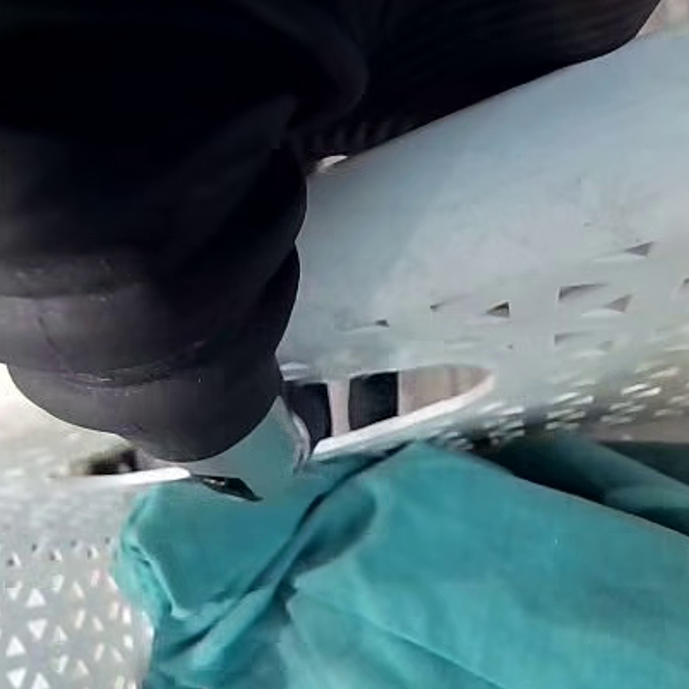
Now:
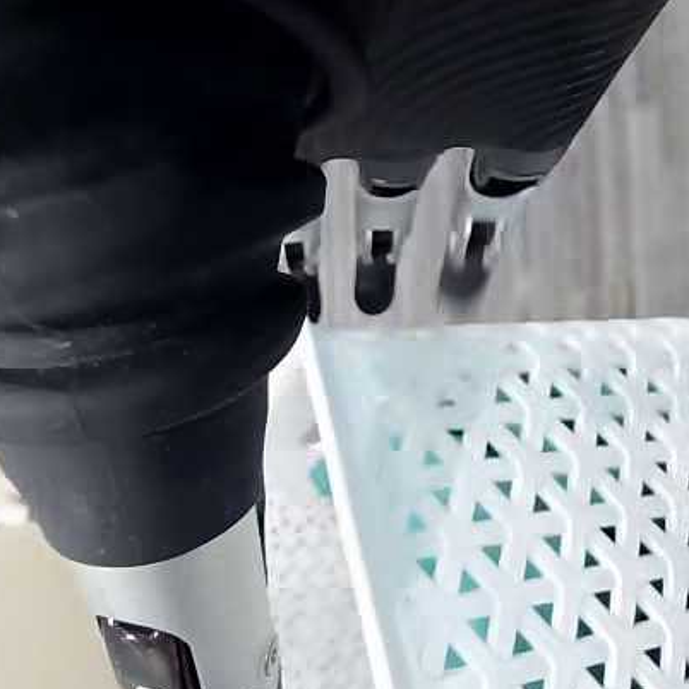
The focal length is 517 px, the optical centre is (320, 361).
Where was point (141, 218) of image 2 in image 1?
on the gripper
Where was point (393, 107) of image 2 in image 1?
on the gripper
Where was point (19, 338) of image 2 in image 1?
on the gripper
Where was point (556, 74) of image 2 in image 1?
on the gripper
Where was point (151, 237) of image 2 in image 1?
on the gripper
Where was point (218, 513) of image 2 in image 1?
on the gripper
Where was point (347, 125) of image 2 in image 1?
on the gripper
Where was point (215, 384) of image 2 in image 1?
on the gripper
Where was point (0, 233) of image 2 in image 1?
on the gripper
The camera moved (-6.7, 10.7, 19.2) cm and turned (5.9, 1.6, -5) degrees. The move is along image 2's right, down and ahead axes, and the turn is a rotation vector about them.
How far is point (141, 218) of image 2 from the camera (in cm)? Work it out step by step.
Match in image 1: it moves with the camera, so can't triangulate
Depth by eye ≈ 5.2 cm
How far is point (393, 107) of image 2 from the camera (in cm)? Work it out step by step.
Match in image 1: it moves with the camera, so can't triangulate
Depth by eye ≈ 7.8 cm
